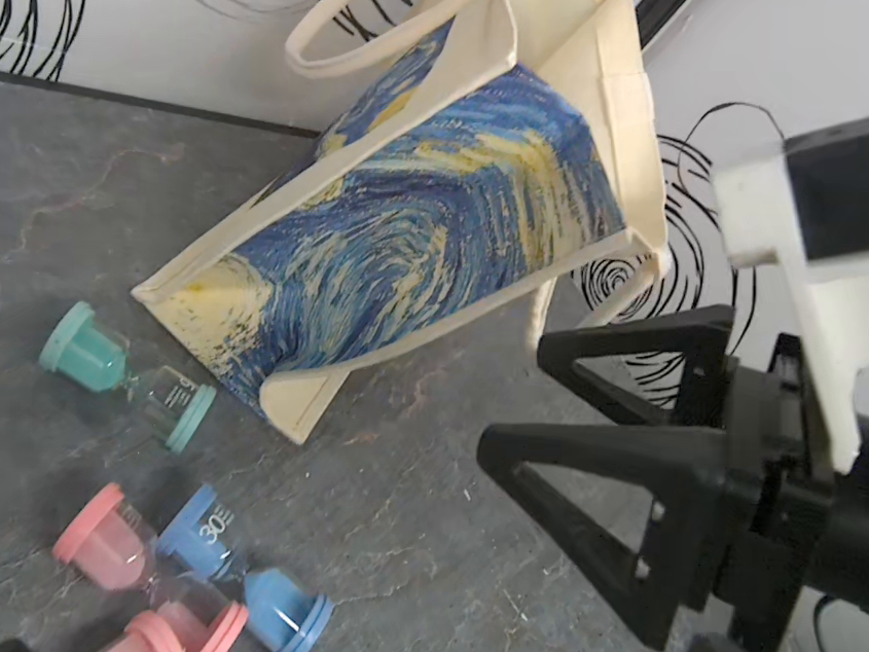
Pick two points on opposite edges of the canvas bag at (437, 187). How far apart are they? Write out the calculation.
Real size ≈ 42.0 cm
Edges: (226, 387), (632, 4)
Apparent size = √((632 − 226)² + (387 − 4)²) = 558 px
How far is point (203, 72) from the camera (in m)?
0.678
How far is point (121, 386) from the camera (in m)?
0.433
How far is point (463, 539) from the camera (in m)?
0.519
